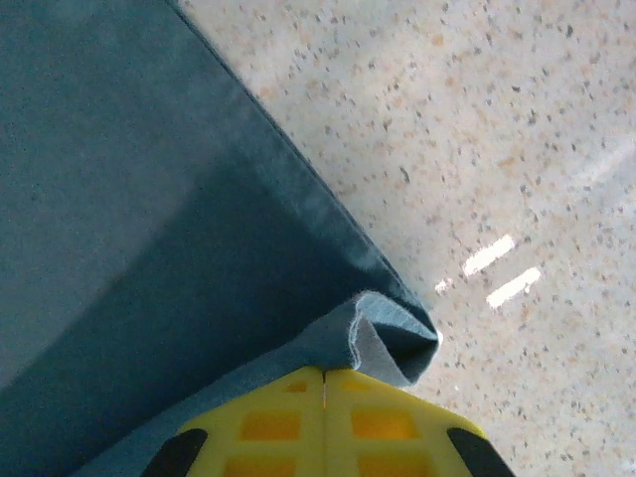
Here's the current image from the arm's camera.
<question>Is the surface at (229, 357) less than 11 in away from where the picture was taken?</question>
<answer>yep</answer>
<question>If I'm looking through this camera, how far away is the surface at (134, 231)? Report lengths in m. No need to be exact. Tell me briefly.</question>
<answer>The surface at (134, 231) is at a depth of 0.20 m.</answer>
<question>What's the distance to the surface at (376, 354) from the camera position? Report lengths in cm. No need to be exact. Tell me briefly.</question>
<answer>The surface at (376, 354) lies at roughly 15 cm from the camera.</answer>
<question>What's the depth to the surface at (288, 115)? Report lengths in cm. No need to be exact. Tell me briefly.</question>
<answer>From the viewpoint of this photo, the surface at (288, 115) is 18 cm away.</answer>
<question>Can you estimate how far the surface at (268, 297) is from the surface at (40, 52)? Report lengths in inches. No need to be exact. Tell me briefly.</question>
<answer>As the crow flies, the surface at (40, 52) to the surface at (268, 297) is 6 in.</answer>
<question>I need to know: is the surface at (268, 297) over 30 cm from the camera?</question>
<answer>nope</answer>
